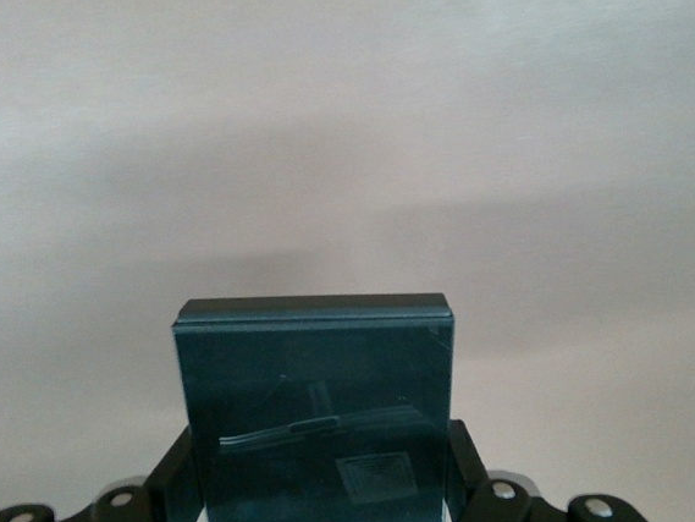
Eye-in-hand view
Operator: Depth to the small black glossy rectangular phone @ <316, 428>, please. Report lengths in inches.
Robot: Close to 5.0 in.
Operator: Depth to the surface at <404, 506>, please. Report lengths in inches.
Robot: Close to 5.3 in.
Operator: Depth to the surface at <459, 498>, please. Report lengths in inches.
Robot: Close to 4.9 in.
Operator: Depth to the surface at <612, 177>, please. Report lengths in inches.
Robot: Close to 8.8 in.
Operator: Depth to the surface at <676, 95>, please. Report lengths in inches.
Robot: Close to 8.3 in.
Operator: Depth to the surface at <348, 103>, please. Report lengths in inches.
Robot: Close to 8.4 in.
